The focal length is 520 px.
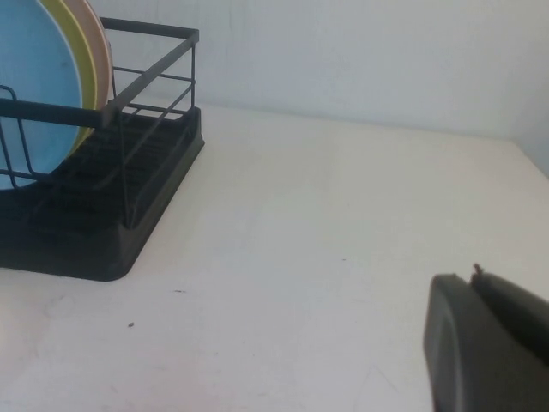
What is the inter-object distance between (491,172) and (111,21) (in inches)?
19.45

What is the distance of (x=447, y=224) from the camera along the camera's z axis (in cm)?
52.6

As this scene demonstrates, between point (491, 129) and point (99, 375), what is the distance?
654 millimetres

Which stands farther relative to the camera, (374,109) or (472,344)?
(374,109)

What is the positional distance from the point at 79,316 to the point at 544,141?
2.263 ft

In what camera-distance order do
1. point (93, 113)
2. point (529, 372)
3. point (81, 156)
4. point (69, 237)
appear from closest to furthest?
point (529, 372) → point (93, 113) → point (69, 237) → point (81, 156)

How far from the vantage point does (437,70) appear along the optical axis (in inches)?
28.35

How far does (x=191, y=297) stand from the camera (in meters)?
0.386

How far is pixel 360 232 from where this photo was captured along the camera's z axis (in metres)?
0.495

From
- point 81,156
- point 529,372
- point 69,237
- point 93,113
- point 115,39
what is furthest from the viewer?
point 115,39

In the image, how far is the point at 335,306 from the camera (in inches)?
15.50

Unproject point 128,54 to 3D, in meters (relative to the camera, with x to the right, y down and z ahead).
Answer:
(-0.201, -0.227, 0.752)

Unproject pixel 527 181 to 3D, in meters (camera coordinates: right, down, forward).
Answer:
(0.319, -0.037, 0.644)

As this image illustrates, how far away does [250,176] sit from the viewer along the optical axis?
0.579 meters

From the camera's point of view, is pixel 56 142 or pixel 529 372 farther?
pixel 56 142

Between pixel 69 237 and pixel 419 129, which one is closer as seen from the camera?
pixel 69 237

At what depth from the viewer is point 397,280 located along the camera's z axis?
43.3 centimetres

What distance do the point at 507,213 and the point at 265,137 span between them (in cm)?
30.5

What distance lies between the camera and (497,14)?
0.673 metres

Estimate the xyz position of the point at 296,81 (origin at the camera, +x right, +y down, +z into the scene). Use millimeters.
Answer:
(42, -189, 749)

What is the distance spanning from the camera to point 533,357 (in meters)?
0.080

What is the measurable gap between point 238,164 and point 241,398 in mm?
338

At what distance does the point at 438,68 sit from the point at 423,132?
3.71 inches
